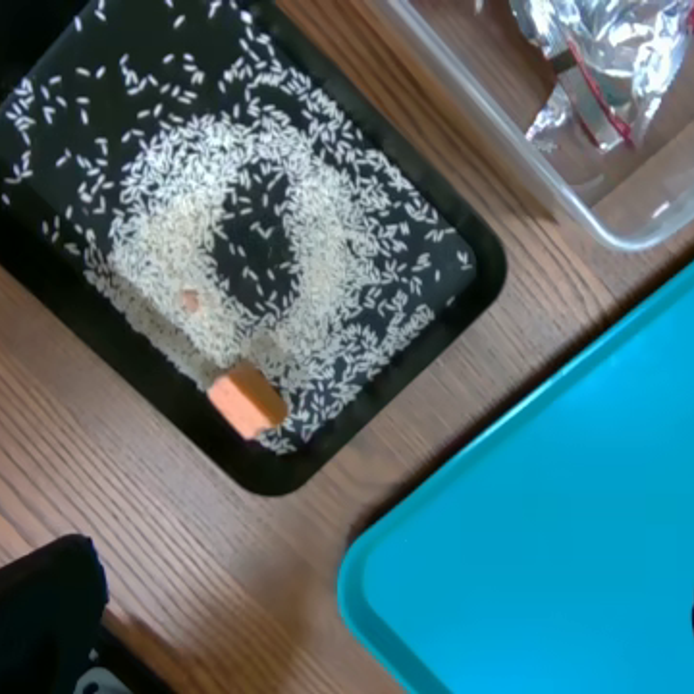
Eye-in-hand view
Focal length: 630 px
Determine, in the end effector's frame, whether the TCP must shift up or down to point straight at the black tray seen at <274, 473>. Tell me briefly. Move down.
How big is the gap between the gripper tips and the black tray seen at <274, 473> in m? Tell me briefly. That's about 0.28 m.
